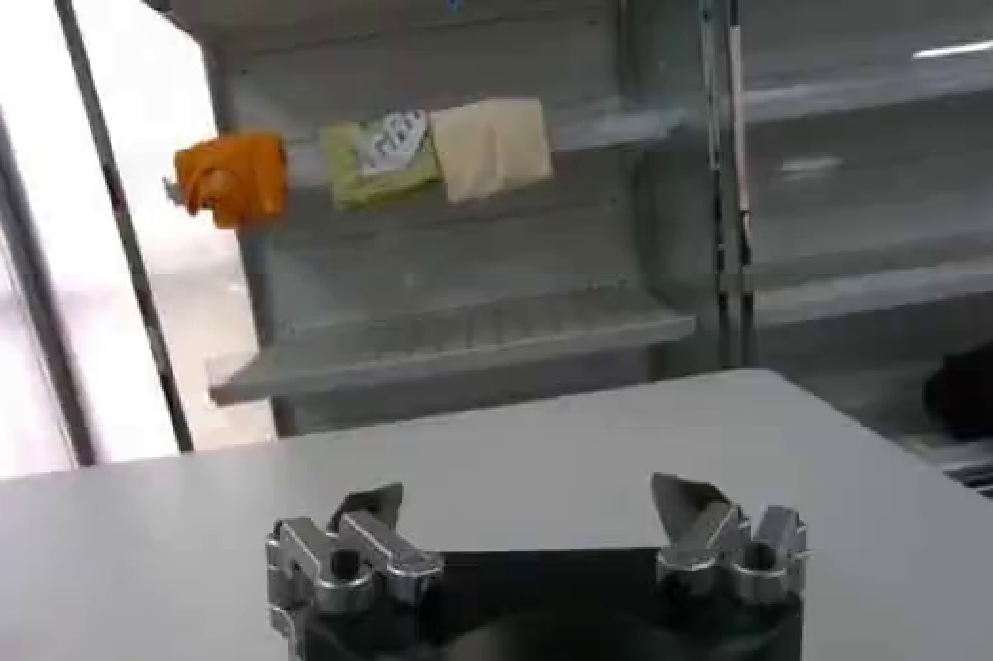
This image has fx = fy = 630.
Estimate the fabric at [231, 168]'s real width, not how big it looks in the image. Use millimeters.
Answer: 177
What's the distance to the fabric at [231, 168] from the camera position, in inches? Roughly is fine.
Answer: 42
